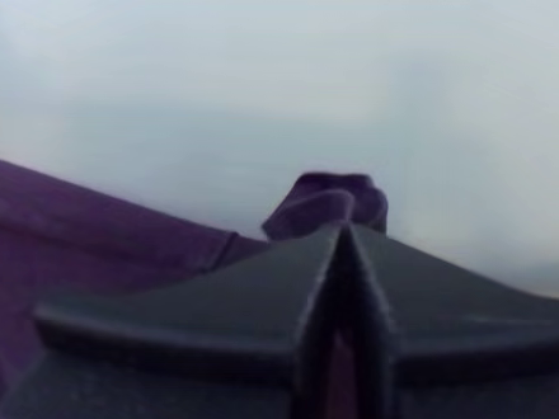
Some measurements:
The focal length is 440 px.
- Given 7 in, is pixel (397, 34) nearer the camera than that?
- nope
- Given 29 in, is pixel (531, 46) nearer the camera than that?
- yep
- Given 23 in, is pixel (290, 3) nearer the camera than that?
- yep
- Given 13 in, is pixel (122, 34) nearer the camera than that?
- nope
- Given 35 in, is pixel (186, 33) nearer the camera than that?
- yep
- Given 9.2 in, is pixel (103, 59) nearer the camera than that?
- nope
